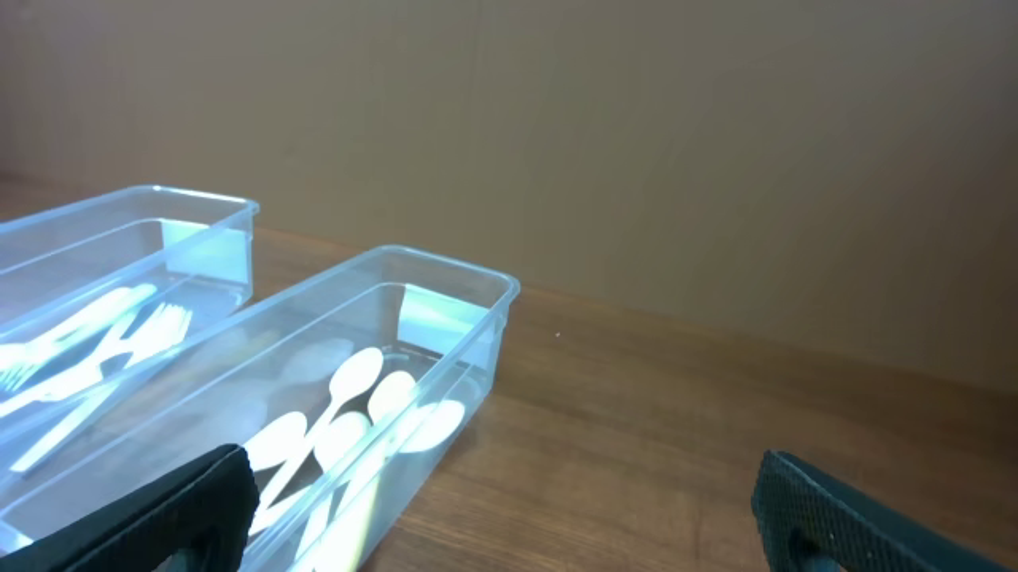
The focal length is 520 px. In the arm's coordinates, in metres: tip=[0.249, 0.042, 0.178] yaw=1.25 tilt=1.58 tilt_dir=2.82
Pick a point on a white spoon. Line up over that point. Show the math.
White spoon: at (355, 375)
Where the gripper would land: below the image
Gap right in the image ≈ -0.097 m
Gap up in the image ≈ 0.268 m
Image right, in the arm's axes = (cos(yaw), sin(yaw)) = (cos(1.25), sin(1.25)) = (0.315, 0.949)
Image up, in the arm's axes = (-sin(yaw), cos(yaw)) = (-0.949, 0.315)
Move = gap right × image right + gap up × image up = -0.097 × (0.315, 0.949) + 0.268 × (-0.949, 0.315) = (-0.285, -0.008) m
Goal = tip + move = (0.249, 0.042) + (-0.285, -0.008) = (-0.036, 0.034) m
Length of the move = √((-0.285)² + (-0.008)²) = 0.285 m
Lined up before the move (within 0.02 m)? 0.285 ≥ 0.02, so no
